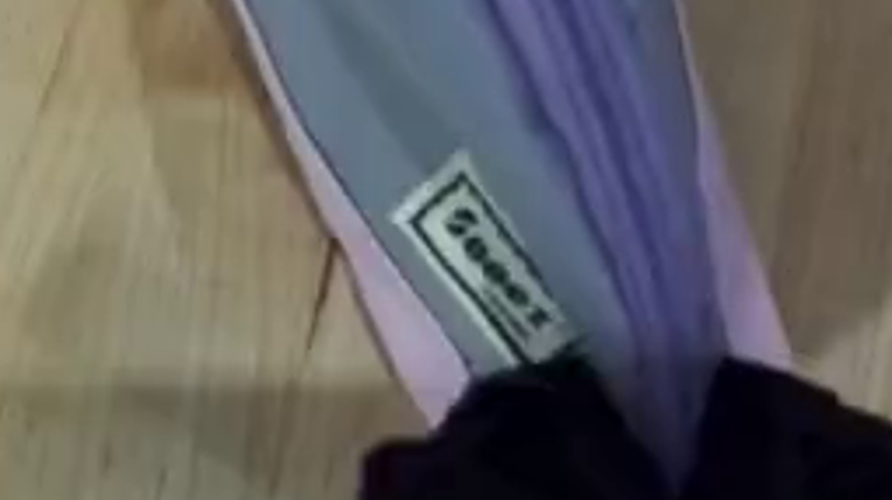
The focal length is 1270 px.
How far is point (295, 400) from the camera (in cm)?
25.6
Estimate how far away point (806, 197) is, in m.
0.272
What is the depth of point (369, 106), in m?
0.196
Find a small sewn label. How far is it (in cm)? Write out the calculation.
Position in the image: (449, 215)
Endpoints: (423, 182), (562, 349)
Size in pixels = √((562 - 423)² + (349 - 182)²) = 217 px
Physical size ≈ 3.3 cm
Depth = focal length · physical size / size in pixels = 1270 · 3.3 / 217 = 19.3 cm
